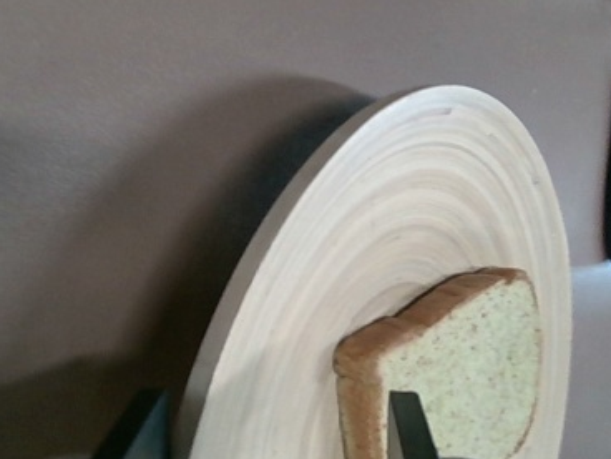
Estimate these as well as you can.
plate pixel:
(329, 296)
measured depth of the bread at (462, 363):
29.8 cm
